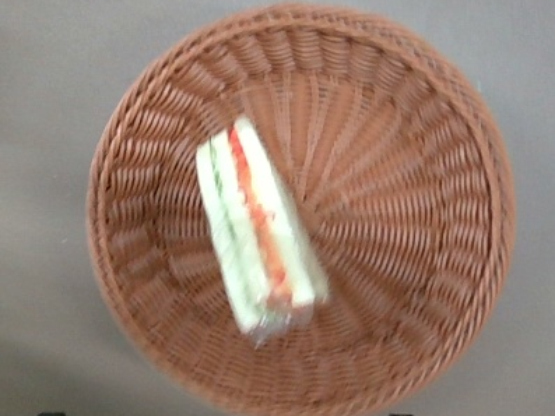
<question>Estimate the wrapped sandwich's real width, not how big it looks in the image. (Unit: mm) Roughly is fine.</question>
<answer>55 millimeters</answer>
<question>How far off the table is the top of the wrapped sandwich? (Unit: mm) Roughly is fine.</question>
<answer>132 millimeters</answer>
